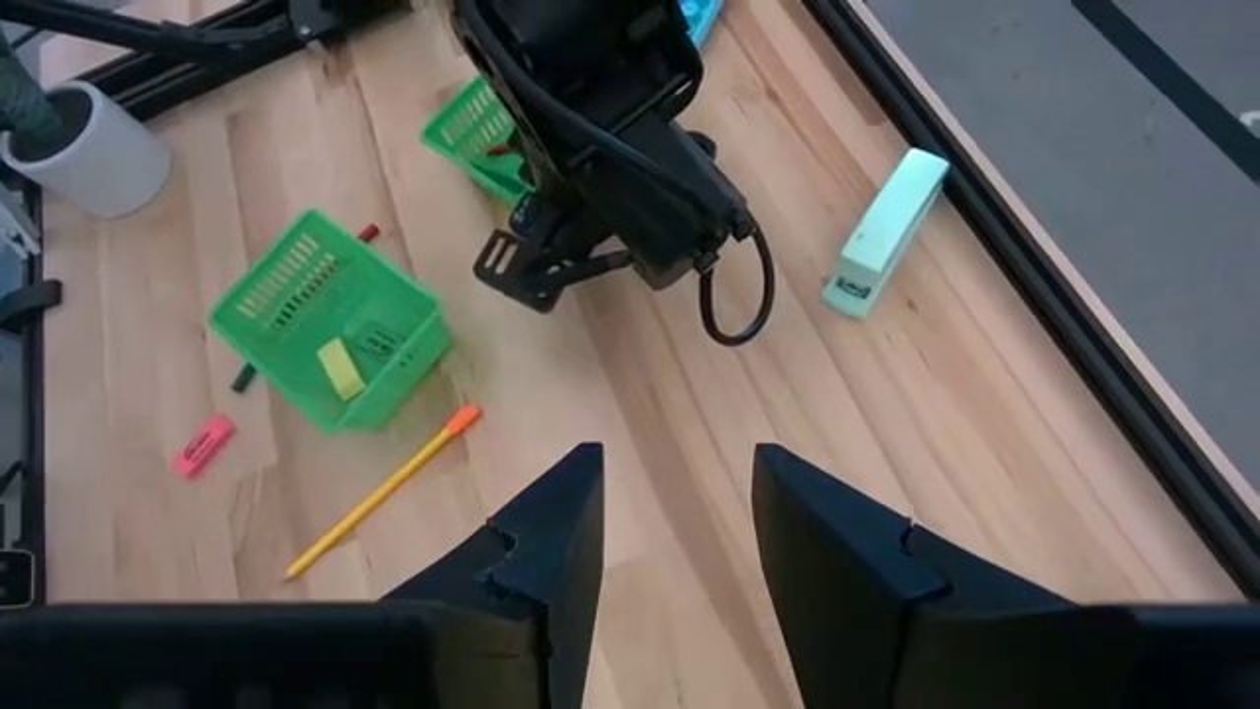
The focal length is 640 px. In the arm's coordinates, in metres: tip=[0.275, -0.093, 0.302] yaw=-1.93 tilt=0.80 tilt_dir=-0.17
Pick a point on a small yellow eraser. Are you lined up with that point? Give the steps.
Small yellow eraser: pixel (335, 355)
Spot straight below the gripper: (734, 594)
Gap right in the image ≈ -0.290 m
Gap up in the image ≈ 0.172 m
Image right, in the arm's axes = (cos(yaw), sin(yaw)) = (cos(-1.93), sin(-1.93)) = (-0.352, -0.936)
Image up, in the arm's axes = (-sin(yaw), cos(yaw)) = (0.936, -0.352)
Move = gap right * image right + gap up * image up = -0.290 * (-0.352, -0.936) + 0.172 * (0.936, -0.352) = (0.263, 0.211) m
New position = tip + move = (0.275, -0.093) + (0.263, 0.211) = (0.538, 0.118) m
Length of the move = sqrt(0.263^2 + 0.211^2) = 0.337 m
Lined up (within 0.02 m)? 0.337 >= 0.02, so no
